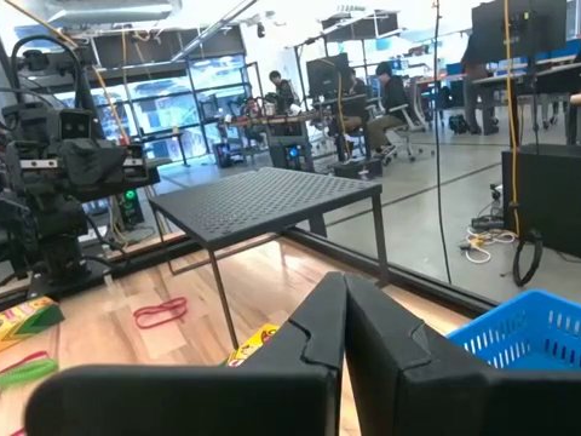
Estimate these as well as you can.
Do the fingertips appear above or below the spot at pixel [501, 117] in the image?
below
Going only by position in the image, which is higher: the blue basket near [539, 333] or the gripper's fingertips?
the gripper's fingertips
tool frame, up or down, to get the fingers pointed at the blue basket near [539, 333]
down
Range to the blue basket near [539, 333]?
0.340 m
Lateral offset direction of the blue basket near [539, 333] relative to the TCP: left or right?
right
